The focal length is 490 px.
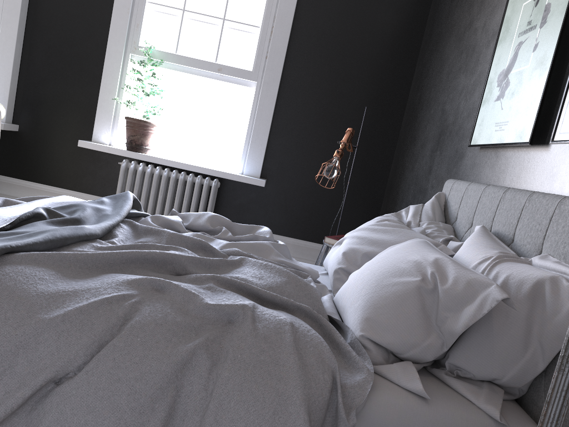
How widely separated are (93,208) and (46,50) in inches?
146

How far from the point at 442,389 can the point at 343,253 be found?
104cm

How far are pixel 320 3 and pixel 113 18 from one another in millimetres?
2168

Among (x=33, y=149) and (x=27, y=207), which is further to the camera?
(x=33, y=149)

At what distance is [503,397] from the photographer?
1.65 m

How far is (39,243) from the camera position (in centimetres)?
178

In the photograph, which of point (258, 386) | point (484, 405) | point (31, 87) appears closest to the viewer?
point (258, 386)

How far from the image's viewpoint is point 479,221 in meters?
2.42

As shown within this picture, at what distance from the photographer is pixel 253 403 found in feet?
4.50

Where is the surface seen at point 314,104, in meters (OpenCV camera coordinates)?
(0.33, -1.29, 5.36)

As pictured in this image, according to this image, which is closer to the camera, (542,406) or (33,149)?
(542,406)

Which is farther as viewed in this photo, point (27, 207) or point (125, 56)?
point (125, 56)

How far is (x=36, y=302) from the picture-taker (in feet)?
4.89

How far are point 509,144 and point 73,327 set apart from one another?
2.21 meters

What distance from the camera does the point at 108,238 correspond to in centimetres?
230

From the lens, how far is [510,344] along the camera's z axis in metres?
1.62

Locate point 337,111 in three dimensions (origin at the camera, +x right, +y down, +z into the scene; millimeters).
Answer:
(578, -1218, 5368)

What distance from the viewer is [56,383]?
4.60ft

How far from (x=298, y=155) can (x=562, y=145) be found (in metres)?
3.47

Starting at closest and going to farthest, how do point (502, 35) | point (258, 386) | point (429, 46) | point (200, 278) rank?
point (258, 386), point (200, 278), point (502, 35), point (429, 46)

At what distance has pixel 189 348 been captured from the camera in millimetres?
1459

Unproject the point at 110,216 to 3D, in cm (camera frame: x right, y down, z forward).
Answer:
(-87, -3, 245)

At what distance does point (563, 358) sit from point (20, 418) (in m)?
1.37
